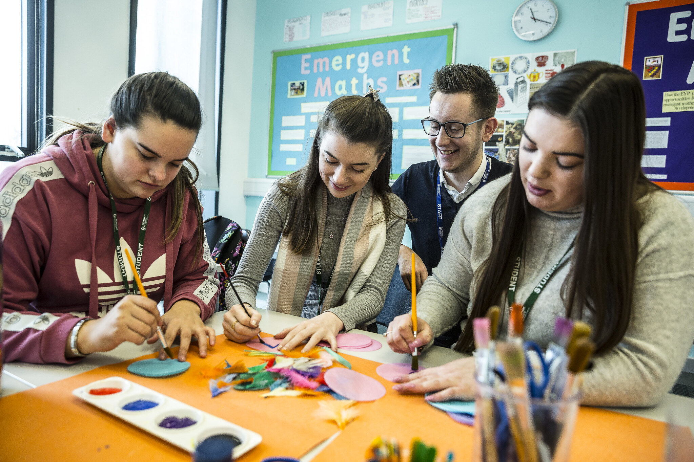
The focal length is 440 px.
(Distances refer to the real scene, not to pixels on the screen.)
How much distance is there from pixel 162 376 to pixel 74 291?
17.5 inches

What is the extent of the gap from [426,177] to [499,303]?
1098 mm

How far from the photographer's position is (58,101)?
2596 millimetres

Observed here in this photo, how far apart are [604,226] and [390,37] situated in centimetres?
282

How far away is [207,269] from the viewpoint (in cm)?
141

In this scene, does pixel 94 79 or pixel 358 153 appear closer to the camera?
pixel 358 153

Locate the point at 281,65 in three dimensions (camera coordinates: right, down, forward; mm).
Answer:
(-576, -1445, 3846)

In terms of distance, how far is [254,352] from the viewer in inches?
40.7

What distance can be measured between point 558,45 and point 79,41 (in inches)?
116

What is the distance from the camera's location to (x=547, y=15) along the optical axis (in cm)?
274

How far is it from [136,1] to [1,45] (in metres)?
0.90

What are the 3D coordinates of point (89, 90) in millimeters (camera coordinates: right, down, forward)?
(-1608, -875, 2746)

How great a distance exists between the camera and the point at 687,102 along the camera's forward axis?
8.02ft

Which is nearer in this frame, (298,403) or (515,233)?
(298,403)

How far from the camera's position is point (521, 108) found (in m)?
2.85

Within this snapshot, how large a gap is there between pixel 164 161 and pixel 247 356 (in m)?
0.54

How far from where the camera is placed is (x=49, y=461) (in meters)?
0.58

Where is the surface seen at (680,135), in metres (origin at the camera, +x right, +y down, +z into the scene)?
(1.88, -0.54, 2.48)

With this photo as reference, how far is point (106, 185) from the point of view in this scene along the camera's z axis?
1.16 metres

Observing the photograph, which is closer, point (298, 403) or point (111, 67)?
point (298, 403)

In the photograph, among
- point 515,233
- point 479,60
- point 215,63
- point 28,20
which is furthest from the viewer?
point 215,63

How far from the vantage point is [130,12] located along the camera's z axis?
9.59 ft

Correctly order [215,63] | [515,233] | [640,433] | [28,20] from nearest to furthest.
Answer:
[640,433]
[515,233]
[28,20]
[215,63]
